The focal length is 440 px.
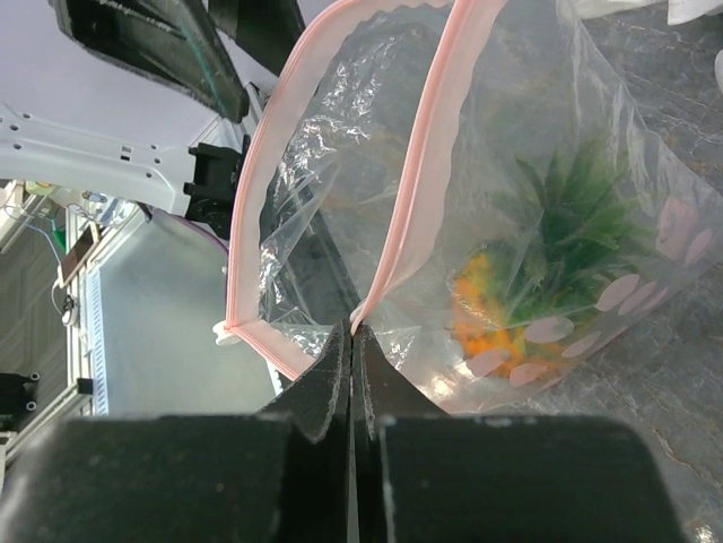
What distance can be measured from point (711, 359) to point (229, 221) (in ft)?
1.466

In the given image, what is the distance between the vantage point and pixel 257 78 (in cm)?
73.7

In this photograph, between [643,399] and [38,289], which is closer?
[643,399]

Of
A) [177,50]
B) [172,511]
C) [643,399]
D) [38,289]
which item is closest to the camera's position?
[172,511]

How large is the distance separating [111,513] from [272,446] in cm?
1.2

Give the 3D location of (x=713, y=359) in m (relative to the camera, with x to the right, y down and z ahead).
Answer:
(0.246, 0.060, 0.304)

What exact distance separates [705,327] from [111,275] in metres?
0.891

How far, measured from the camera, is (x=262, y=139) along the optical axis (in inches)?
7.93

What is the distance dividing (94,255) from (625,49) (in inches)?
37.08

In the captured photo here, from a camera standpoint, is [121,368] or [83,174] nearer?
[83,174]

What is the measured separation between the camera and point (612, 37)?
16.20 inches

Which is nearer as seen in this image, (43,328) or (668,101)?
(668,101)

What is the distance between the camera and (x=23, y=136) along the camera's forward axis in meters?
0.396

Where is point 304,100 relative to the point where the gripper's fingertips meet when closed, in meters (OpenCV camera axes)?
(-0.023, -0.098, 0.049)

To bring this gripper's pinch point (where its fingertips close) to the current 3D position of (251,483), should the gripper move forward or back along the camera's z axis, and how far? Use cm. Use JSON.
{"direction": "back", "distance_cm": 11.8}

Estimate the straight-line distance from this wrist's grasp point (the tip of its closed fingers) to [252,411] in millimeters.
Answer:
430

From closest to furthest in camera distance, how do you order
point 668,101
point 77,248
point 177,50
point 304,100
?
point 177,50 < point 304,100 < point 668,101 < point 77,248

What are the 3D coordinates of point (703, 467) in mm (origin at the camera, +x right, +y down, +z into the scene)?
(229, 130, 291)

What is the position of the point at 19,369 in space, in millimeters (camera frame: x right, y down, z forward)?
(-2269, 646, 2918)

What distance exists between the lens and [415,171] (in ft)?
0.400

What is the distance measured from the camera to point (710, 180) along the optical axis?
1.098 ft

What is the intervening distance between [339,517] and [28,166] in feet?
1.546

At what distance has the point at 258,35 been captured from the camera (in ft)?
0.699

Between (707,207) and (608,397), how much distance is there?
16.0 cm

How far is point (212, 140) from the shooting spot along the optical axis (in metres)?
0.773

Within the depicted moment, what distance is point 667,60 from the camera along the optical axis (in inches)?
14.89

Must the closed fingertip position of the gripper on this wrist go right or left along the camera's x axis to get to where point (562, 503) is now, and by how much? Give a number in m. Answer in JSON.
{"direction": "right", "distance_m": 0.016}
